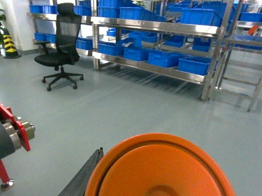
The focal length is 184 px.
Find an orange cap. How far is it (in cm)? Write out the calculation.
Position in the image: (161, 182)
Edges: (90, 175), (225, 175)
Span in the image = 225 - 90 = 135 px
True span ≈ 5.0 cm
Distance from the camera = focal length · true span / span in the image = 184 · 5.0 / 135 = 6.8 cm
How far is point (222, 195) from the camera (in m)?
0.064
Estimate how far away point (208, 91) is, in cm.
248.2
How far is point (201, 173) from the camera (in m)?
0.069
